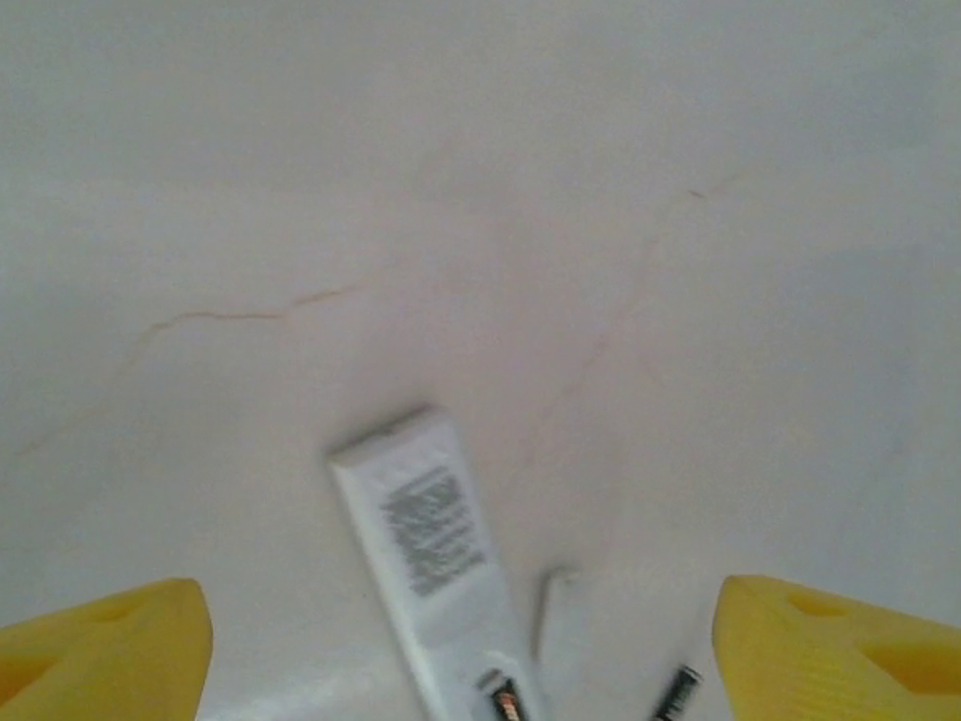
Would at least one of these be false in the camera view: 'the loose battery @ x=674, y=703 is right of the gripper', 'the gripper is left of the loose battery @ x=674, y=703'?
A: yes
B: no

B

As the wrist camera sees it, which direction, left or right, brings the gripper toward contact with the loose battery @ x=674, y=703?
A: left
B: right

B

